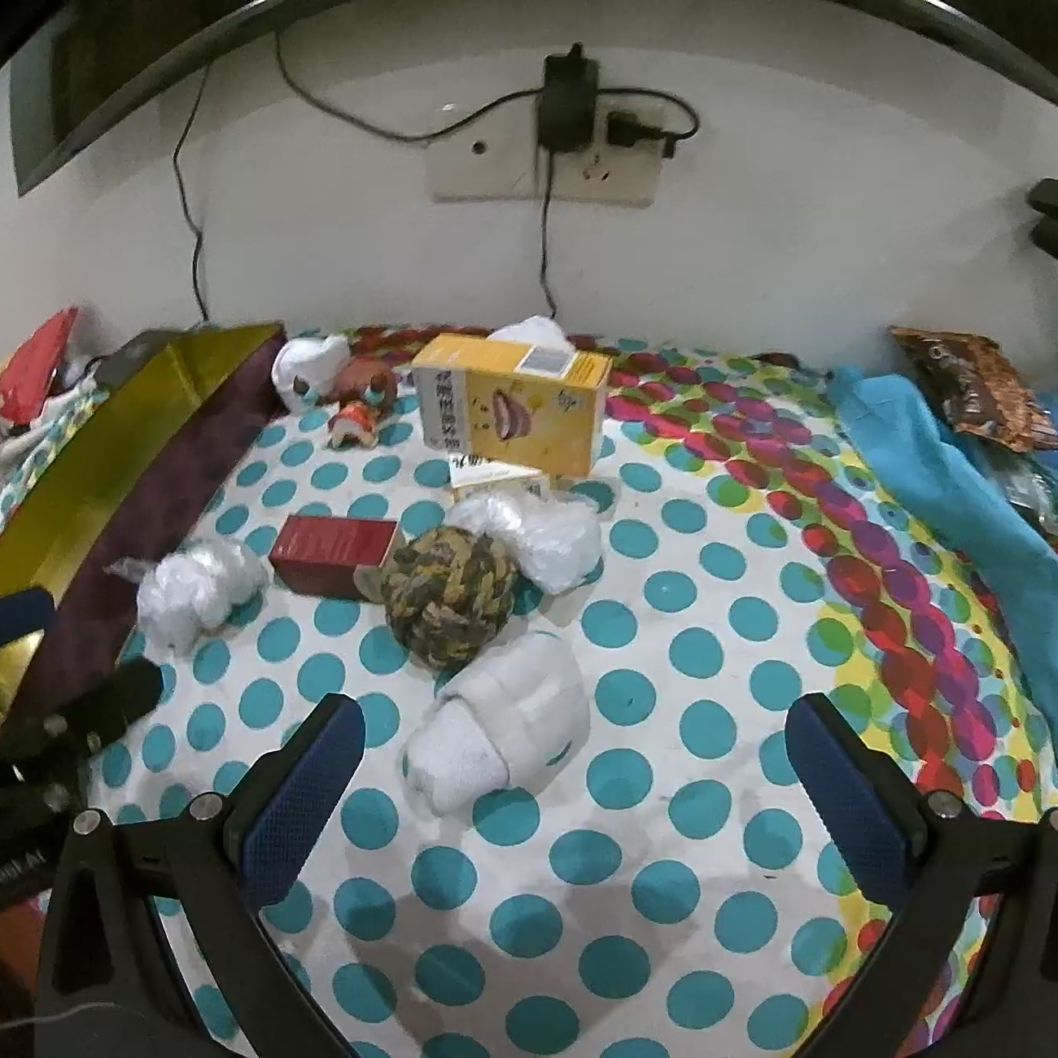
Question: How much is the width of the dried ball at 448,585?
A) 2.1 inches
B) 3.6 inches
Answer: A

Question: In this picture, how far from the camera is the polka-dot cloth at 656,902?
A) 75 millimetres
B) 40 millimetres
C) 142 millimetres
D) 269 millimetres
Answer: C

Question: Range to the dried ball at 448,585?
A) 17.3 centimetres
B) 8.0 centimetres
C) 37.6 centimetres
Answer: A

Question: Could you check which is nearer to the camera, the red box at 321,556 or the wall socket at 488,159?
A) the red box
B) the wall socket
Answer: A

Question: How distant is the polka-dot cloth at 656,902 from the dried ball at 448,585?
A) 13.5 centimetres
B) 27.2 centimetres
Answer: A

